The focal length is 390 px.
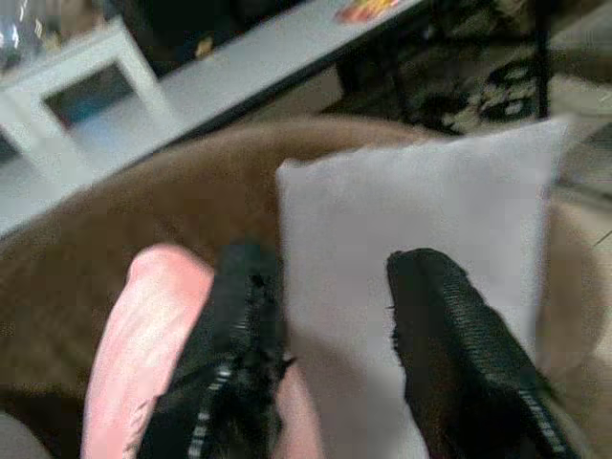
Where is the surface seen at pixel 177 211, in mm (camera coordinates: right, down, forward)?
(-165, -18, 496)

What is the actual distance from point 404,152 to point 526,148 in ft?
0.325

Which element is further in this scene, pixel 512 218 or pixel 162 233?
pixel 162 233

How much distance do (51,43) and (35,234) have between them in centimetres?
106.6

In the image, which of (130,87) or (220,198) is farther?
(130,87)

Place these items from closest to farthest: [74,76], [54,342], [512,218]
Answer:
1. [512,218]
2. [54,342]
3. [74,76]

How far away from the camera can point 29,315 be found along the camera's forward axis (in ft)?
1.455

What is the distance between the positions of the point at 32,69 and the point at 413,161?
111.6cm

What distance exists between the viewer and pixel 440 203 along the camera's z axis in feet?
1.061

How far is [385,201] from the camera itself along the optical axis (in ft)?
1.131

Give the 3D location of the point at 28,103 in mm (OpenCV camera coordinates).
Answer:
(-749, -329, 1042)

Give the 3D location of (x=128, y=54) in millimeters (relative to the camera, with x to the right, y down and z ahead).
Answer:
(-514, -493, 1116)

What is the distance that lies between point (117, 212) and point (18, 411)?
23.9cm

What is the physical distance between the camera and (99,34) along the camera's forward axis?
1.073 meters

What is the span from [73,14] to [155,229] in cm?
114.8

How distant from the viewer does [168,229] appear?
0.491 meters

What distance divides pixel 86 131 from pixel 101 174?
16.96 inches

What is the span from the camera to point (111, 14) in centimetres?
119.6

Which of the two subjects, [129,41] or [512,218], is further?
[129,41]

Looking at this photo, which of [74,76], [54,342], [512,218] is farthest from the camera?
[74,76]

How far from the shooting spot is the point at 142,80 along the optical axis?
115.7 cm

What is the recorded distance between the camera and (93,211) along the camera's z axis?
49.4 cm

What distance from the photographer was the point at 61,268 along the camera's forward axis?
464mm
